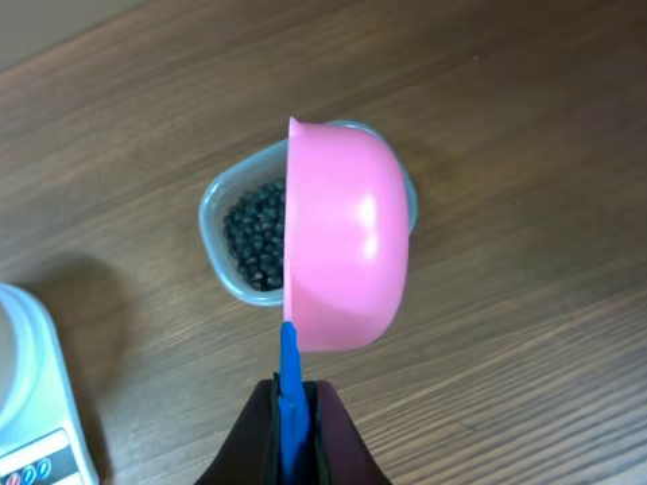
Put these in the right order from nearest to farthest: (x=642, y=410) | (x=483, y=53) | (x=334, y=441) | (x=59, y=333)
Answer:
1. (x=334, y=441)
2. (x=642, y=410)
3. (x=59, y=333)
4. (x=483, y=53)

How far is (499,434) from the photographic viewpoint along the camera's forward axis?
0.347 m

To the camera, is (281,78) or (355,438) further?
(281,78)

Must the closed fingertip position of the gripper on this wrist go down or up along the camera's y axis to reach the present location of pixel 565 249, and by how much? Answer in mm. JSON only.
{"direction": "up", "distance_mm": 28}

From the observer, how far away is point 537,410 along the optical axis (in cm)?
35.0

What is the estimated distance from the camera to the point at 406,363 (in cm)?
36.7

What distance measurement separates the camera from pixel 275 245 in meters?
0.350

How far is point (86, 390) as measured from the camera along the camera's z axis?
1.242 ft

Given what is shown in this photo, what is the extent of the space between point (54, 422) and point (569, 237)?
46.3 centimetres

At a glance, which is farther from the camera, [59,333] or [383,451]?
[59,333]

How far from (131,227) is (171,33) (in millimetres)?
232

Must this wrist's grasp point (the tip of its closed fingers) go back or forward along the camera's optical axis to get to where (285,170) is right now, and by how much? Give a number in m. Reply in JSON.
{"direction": "forward", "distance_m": 0.269}

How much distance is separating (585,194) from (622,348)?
0.131 m

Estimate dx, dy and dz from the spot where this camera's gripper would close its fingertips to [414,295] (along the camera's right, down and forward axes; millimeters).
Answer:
(84, 11, 287)

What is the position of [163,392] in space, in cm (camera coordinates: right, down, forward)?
(-14.0, 13.2, 37.3)

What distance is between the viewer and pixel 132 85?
1.531 feet

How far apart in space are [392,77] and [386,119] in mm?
48

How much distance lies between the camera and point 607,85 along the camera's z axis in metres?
0.421

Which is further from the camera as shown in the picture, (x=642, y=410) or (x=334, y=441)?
(x=642, y=410)

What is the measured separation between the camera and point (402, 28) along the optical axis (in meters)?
0.458

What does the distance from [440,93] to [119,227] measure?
0.342 metres

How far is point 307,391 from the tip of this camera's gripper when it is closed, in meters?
0.012

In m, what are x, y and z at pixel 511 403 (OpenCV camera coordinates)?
(0.148, 0.127, 0.353)

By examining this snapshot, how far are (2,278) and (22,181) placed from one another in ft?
0.347

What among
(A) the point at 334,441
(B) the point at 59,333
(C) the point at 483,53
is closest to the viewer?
(A) the point at 334,441

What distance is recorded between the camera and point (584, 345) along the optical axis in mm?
360

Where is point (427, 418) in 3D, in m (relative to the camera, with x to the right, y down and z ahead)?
(0.083, 0.141, 0.354)
